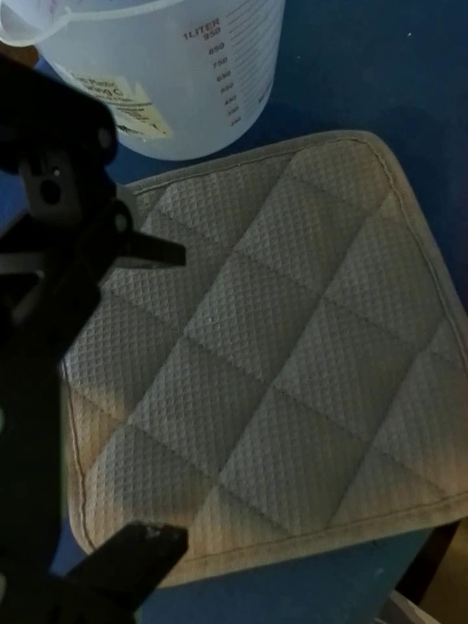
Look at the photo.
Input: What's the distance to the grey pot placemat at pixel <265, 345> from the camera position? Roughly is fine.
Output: ~0.25 m
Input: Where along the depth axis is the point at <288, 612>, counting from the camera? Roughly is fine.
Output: ~0.22 m
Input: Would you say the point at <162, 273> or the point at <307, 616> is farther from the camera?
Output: The point at <162, 273>
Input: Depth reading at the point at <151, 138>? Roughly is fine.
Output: ~0.25 m
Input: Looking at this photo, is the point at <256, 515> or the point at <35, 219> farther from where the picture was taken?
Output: The point at <256, 515>
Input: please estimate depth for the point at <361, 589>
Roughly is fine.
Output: ~0.22 m
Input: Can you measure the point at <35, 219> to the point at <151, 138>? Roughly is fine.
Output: ~0.15 m
